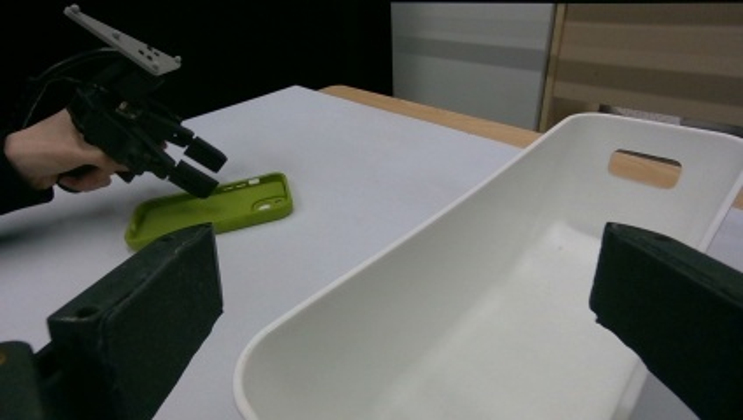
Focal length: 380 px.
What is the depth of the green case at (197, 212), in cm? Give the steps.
Real size ≈ 15.2 cm
Endpoints: (128, 228), (289, 193)
Size in pixels = √((289 - 128)² + (228 - 193)²) = 165 px
Distance = focal length × real size / size in pixels = 380 × 15.2 / 165 = 35.0 cm
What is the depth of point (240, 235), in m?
0.342
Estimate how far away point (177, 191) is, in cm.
42.4
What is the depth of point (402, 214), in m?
0.346
